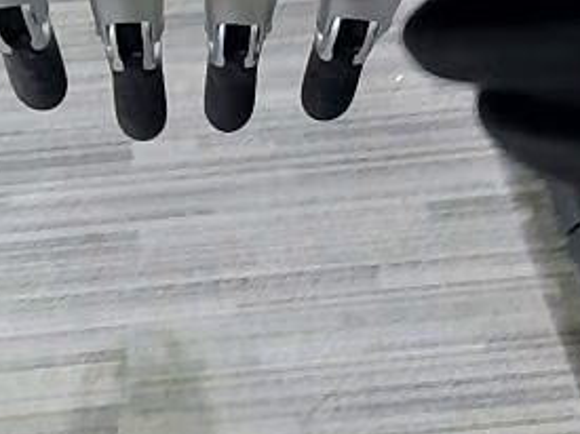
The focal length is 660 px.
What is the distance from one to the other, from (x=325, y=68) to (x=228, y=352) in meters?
0.429

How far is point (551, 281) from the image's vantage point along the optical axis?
631mm

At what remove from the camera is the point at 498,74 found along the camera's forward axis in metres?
0.074

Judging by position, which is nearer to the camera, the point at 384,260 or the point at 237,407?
the point at 237,407

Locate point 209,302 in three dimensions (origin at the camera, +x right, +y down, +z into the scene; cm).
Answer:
(-7.2, 7.6, 58.5)

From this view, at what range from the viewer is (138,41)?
0.151 m

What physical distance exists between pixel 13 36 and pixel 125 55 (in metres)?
0.035

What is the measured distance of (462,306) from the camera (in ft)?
2.003

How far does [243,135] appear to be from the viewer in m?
0.670

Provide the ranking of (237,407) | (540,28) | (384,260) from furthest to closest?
(384,260) > (237,407) > (540,28)

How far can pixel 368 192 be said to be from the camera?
65.2 centimetres

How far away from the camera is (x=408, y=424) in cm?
55.8

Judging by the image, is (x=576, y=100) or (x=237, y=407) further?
(x=237, y=407)

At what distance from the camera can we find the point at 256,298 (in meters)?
0.592

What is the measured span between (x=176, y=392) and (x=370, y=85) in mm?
375

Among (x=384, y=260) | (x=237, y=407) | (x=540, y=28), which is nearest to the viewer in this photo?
(x=540, y=28)

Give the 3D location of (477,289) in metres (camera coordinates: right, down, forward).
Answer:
(0.161, 0.064, 0.618)

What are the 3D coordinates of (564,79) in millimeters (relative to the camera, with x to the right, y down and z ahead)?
(26, -14, 70)

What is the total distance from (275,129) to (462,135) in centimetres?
18.5

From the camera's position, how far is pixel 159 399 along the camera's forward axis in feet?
1.781

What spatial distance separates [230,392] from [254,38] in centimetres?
43.5

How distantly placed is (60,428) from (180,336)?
0.124 metres

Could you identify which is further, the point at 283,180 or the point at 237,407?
the point at 283,180
